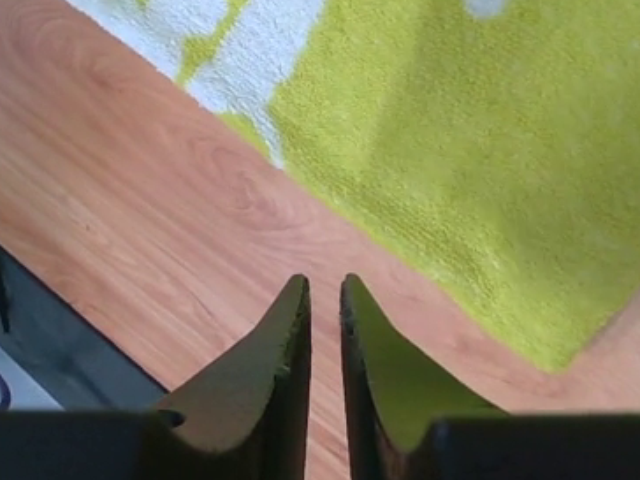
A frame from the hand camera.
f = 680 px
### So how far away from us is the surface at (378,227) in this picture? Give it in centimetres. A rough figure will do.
18 centimetres

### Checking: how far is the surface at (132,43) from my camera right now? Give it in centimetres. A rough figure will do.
20 centimetres

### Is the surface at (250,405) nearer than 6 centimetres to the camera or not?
no

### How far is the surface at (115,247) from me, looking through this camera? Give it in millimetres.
317 millimetres

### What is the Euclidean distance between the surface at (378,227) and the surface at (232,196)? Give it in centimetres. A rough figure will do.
8 centimetres

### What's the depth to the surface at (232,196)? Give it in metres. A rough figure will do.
0.24 metres

